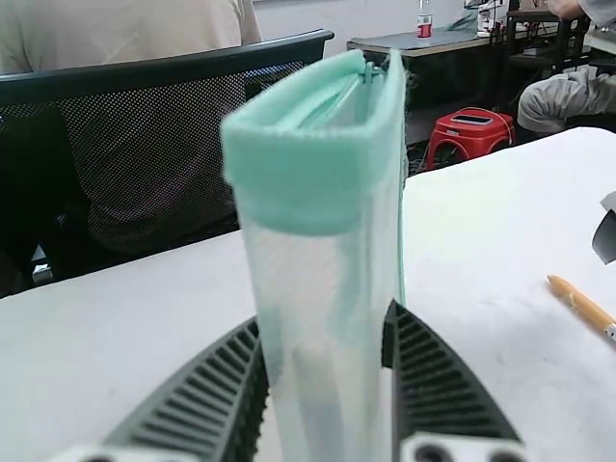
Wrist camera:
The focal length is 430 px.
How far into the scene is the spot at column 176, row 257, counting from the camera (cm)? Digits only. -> 47.3
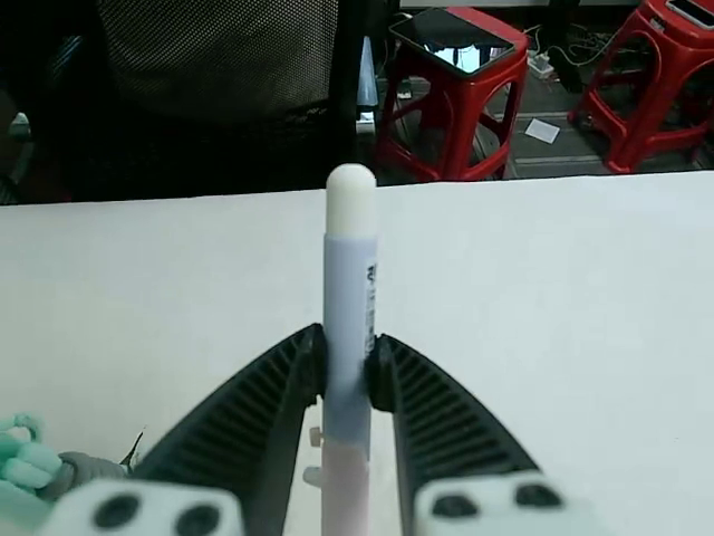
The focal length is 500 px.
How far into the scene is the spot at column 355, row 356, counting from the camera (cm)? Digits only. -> 13.1
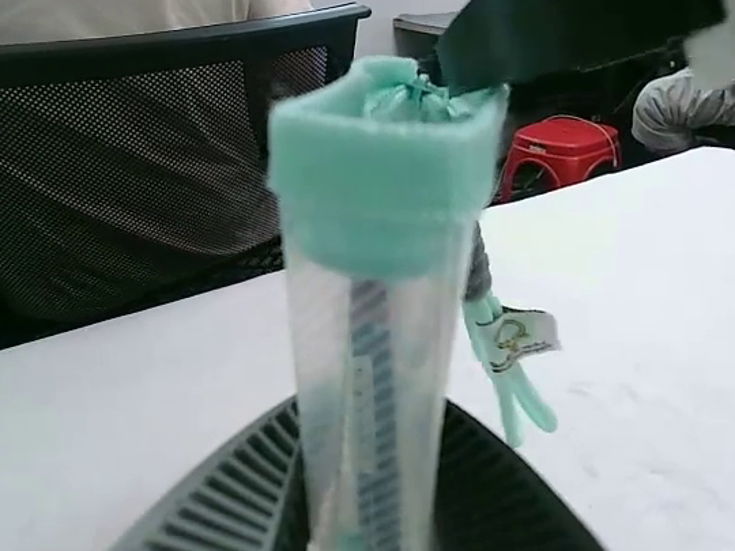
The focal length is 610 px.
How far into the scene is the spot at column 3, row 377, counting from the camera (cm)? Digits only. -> 41.2
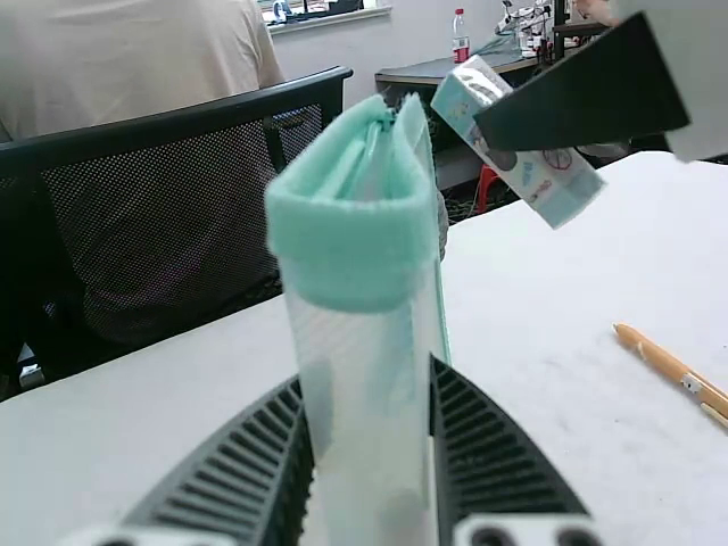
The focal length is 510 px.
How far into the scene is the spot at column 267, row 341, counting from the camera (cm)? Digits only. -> 42.6
